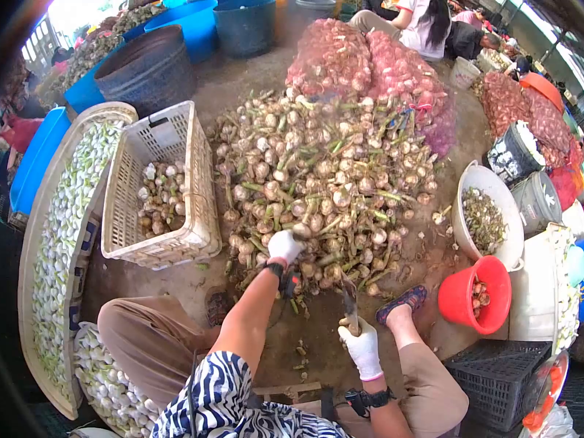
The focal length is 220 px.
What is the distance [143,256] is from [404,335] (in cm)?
87.5

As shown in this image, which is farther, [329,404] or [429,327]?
[429,327]

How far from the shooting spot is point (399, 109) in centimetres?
73.4

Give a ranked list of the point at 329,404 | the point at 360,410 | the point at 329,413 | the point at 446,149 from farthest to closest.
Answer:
the point at 446,149
the point at 329,404
the point at 329,413
the point at 360,410

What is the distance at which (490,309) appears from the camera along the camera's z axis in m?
0.590

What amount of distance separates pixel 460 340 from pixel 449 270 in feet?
1.123

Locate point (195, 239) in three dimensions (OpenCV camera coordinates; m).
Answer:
(-0.281, 0.056, 0.605)

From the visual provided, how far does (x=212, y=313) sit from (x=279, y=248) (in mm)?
359

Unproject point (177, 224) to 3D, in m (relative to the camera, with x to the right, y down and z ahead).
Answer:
(-0.437, 0.016, 0.768)

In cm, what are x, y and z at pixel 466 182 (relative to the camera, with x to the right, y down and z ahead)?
(90.8, -20.7, 90.0)

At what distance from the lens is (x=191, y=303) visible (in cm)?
74.1

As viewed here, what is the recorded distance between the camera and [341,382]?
2.140 ft

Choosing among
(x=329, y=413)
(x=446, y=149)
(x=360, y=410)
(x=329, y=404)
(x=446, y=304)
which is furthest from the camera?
(x=446, y=149)

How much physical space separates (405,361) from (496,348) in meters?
0.525

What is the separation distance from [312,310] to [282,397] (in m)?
0.342

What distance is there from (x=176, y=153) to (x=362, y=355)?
3.350ft

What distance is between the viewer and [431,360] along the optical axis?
418mm

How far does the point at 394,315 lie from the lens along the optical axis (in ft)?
2.133

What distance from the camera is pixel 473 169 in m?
0.869

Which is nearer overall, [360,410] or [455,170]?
[360,410]

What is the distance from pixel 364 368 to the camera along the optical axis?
35.2cm

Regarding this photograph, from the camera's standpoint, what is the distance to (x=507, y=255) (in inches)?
26.88

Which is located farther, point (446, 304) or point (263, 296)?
point (446, 304)
